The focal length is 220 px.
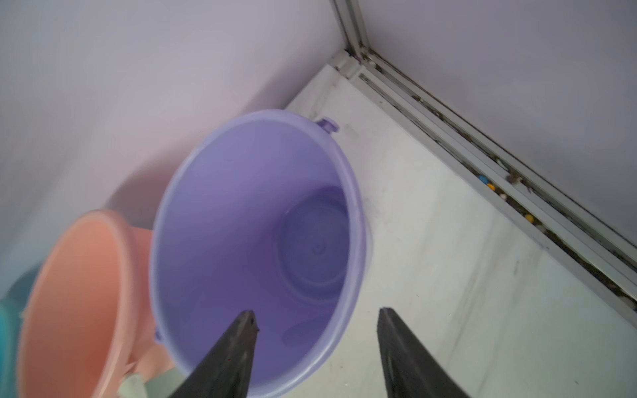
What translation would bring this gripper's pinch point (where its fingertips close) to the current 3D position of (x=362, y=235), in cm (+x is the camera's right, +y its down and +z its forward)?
(3.0, -2.7, 4.5)

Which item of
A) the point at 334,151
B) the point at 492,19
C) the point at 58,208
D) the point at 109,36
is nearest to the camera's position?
the point at 334,151

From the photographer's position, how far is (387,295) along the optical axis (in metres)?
0.286

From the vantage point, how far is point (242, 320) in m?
0.085

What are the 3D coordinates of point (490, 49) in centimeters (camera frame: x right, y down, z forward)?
(18.9, -14.5, 23.8)

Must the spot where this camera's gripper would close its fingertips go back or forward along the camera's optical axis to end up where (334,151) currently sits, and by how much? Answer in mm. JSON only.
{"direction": "forward", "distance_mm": 63}

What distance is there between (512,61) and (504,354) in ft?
0.922

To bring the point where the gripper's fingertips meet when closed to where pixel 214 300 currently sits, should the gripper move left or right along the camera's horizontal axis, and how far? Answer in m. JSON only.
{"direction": "left", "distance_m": 0.110}

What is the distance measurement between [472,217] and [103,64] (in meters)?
0.478

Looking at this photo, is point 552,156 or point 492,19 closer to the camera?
point 492,19

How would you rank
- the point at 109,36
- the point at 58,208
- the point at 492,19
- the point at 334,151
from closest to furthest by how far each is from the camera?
the point at 334,151 < the point at 492,19 < the point at 109,36 < the point at 58,208

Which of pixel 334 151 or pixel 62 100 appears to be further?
pixel 62 100

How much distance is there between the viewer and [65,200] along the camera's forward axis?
0.353 m

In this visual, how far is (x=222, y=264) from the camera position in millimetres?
274

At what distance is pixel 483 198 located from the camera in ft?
0.888

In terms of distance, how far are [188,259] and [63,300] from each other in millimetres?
246

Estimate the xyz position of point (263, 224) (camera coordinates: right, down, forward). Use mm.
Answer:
(-76, 40, 336)

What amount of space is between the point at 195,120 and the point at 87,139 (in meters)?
0.142

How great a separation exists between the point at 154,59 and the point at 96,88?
0.254 ft

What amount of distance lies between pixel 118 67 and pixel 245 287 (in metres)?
0.301

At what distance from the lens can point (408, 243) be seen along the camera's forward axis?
0.290 metres

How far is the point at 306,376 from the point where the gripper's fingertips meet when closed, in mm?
65

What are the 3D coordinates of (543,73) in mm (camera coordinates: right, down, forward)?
(215, -107, 209)

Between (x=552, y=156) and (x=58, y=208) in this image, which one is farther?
(x=58, y=208)

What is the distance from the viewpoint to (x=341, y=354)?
0.962 feet

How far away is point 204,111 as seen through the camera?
37.7cm

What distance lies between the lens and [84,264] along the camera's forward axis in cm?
33.1
